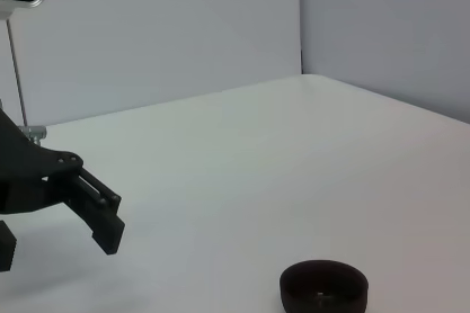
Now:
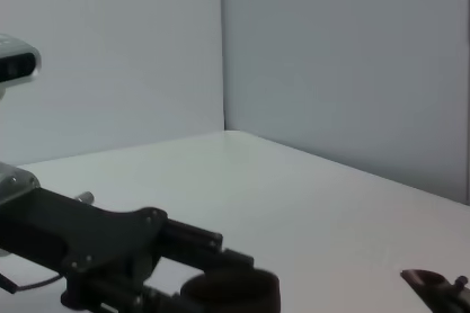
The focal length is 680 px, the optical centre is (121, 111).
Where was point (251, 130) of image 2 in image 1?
[331, 73]
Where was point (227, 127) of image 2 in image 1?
[304, 71]
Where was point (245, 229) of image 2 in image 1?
[321, 186]
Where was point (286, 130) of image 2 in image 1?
[369, 73]
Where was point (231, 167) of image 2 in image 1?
[308, 115]
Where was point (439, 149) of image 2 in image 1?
out of view
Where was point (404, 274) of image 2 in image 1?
out of view
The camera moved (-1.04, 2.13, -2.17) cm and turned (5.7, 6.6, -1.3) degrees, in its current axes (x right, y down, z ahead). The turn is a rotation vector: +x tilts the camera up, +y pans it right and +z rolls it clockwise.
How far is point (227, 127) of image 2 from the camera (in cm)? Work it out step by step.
Match in image 1: (304, 71)
Lens distortion: small
Corrected for the turn = (304, 71) rotated by (-5.7, -6.6, 1.3) degrees = (222, 142)
Disparity in y = 142 - 127 = 15 px
Pixels from centre = 142 - 111 = 31 px
Depth = (focal length * move down - pixels from centre * move ahead) / disparity = (680 * 2.13 - 31 * (-2.17)) / 15 = (1448.4 - (-67.27)) / 15 = 1515.67 / 15 = 101.0 cm
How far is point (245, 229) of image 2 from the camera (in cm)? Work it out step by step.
Match in image 1: (321, 186)
Lens distortion: small
Corrected for the turn = (321, 186) rotated by (-5.7, -6.6, 1.3) degrees = (238, 256)
Disparity in y = 256 - 229 = 27 px
Pixels from centre = 256 - 111 = 145 px
Depth = (focal length * move down - pixels from centre * move ahead) / disparity = (680 * 2.13 - 145 * (-2.17)) / 27 = (1448.4 - (-314.65)) / 27 = 1763.05 / 27 = 65.3 cm
